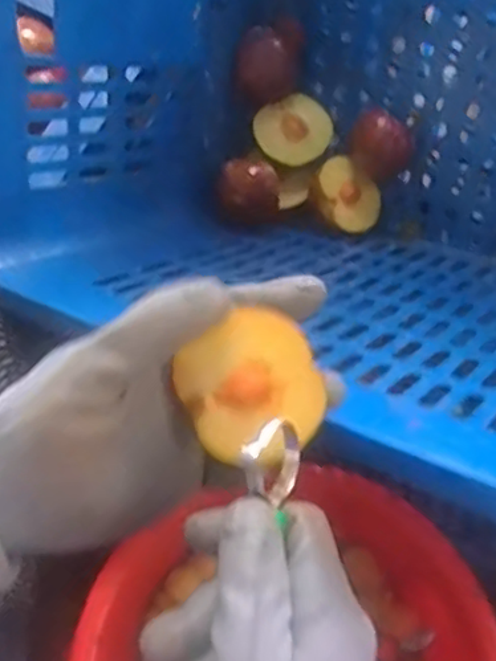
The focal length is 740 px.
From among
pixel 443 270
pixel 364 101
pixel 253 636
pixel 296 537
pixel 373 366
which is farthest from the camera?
pixel 364 101

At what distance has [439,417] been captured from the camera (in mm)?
338

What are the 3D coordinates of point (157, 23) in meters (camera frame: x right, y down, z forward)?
(-0.062, -0.208, 0.518)

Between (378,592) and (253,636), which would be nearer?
(253,636)

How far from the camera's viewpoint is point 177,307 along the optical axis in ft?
0.89

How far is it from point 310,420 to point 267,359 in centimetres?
3.0

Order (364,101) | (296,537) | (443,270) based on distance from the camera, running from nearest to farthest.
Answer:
(296,537), (443,270), (364,101)

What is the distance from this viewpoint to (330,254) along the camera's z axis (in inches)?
21.99

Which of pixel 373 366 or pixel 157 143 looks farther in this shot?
pixel 157 143

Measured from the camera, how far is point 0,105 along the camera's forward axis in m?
0.44

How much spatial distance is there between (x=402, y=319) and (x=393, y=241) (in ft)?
0.52

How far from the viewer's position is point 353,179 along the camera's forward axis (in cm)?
60.4

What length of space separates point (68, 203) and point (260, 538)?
1.024ft

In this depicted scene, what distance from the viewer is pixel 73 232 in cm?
49.2

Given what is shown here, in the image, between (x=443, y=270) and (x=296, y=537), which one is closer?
(x=296, y=537)

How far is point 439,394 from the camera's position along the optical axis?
36.0 centimetres

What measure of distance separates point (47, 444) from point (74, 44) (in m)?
0.30

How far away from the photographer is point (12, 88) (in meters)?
0.44

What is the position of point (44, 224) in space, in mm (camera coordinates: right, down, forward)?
(-129, -67, 476)

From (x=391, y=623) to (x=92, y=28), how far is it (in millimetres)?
478

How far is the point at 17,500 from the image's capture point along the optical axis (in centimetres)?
26.3

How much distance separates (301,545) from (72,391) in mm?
98

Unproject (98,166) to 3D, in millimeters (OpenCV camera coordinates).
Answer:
(-102, -112, 516)
